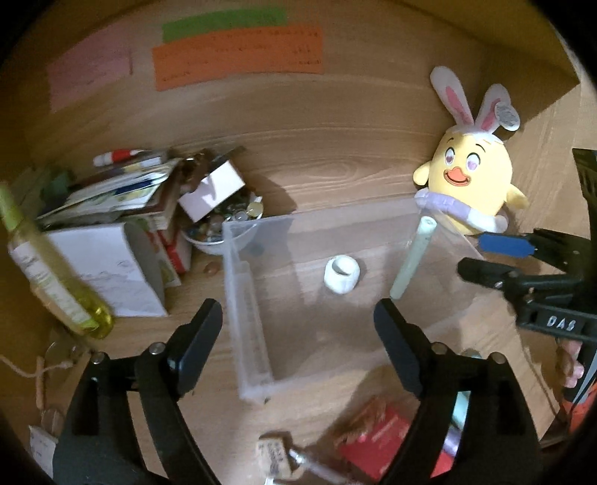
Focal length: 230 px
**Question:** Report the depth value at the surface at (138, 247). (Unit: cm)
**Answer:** 17.4

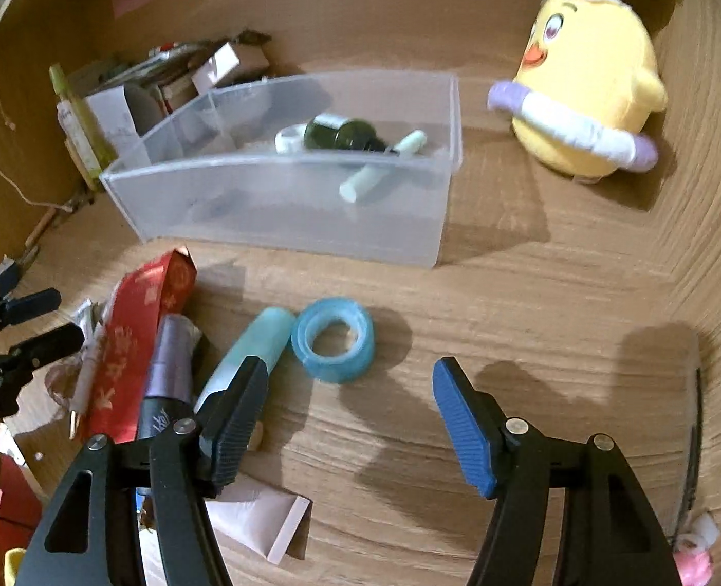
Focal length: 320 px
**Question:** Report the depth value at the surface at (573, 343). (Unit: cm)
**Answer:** 14.3

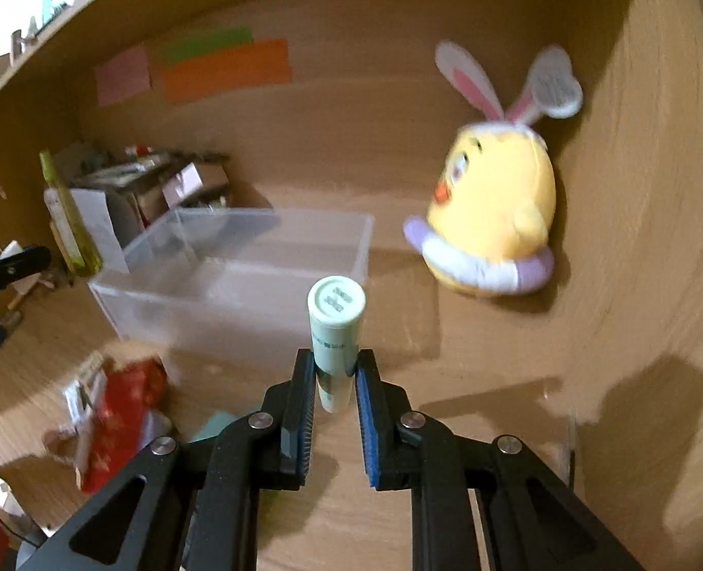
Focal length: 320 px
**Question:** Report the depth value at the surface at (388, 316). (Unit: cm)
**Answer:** 30.7

